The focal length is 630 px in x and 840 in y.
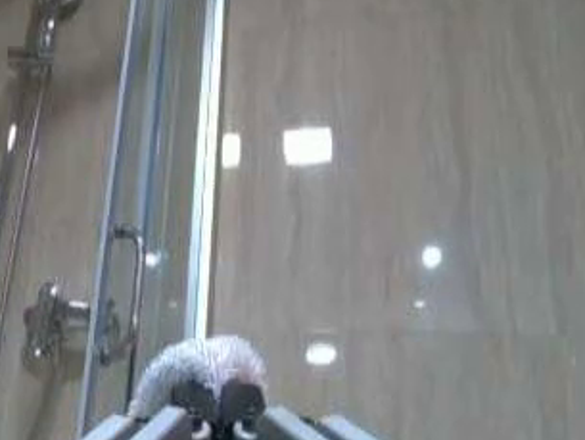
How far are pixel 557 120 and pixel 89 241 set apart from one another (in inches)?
40.11

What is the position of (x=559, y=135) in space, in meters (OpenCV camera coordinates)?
(0.537, -0.133, 1.393)

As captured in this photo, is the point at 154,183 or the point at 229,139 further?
the point at 229,139

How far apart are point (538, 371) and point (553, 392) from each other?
3.6 centimetres

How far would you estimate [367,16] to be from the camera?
5.019 feet

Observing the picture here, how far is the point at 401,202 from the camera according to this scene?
1366 millimetres

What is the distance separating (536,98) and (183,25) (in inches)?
29.88

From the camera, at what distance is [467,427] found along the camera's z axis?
3.949 feet

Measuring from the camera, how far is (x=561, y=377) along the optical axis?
4.040 feet

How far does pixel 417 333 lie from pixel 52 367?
0.741m

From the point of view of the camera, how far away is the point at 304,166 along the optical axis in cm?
140.4

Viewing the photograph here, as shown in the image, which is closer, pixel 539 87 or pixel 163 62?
pixel 163 62

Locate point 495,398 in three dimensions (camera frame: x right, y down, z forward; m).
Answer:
(0.360, 0.242, 1.222)

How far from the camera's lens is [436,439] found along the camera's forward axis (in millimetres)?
1197

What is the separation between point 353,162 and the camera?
1.404m

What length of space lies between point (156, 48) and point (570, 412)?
0.875m

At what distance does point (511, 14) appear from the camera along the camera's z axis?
59.15 inches

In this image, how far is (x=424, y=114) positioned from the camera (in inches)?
56.40

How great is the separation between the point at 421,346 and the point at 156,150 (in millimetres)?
592

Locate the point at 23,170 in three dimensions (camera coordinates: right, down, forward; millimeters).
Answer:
(-655, -91, 1435)

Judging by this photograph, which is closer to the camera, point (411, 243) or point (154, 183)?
point (154, 183)
